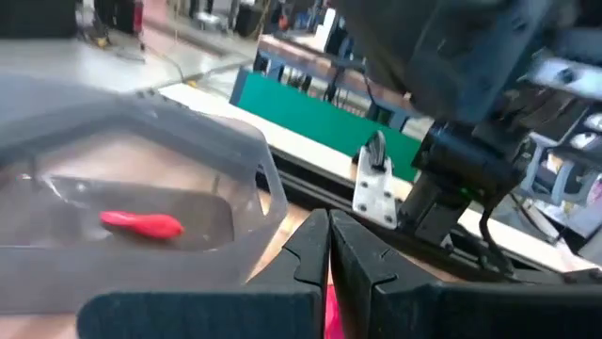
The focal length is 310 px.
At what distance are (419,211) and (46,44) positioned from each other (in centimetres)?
343.0

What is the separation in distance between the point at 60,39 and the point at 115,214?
11.385 ft

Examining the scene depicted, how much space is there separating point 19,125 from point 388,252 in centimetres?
31.1

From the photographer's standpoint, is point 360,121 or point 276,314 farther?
point 360,121

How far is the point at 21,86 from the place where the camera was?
216 millimetres

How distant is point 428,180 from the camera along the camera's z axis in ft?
0.991

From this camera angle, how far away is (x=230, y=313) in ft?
0.116

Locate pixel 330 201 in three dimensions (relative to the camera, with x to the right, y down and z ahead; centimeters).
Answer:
(3.0, 3.2, 32.6)

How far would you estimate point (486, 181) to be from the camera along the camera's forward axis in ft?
0.870

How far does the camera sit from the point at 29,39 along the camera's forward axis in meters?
2.514

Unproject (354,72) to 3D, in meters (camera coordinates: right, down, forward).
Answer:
(0.208, -0.405, 1.234)

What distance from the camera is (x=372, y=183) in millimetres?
382

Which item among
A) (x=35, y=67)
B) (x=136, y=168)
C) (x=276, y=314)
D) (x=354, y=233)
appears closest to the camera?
(x=276, y=314)

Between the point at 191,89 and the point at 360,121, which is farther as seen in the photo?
the point at 360,121

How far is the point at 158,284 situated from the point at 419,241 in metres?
0.248

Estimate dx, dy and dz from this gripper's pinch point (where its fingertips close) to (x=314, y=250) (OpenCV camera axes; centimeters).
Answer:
(-0.7, -0.1, -3.7)

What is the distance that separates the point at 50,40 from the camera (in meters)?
2.657

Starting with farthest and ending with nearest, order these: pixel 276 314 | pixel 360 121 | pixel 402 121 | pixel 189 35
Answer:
pixel 189 35, pixel 402 121, pixel 360 121, pixel 276 314

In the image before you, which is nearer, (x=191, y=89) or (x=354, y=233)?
(x=354, y=233)

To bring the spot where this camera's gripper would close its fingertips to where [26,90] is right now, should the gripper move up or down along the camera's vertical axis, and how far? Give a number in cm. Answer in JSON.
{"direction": "up", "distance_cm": 7.9}

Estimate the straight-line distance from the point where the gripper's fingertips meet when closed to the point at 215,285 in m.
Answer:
0.114

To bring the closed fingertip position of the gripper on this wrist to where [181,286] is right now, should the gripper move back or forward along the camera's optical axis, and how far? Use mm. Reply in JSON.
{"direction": "forward", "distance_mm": 72}

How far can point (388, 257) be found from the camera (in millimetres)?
68

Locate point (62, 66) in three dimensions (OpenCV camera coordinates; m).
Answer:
(-1.871, -0.822, 2.348)

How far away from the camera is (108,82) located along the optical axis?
2.380m

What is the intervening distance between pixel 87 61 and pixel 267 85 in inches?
86.89

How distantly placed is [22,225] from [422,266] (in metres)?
0.336
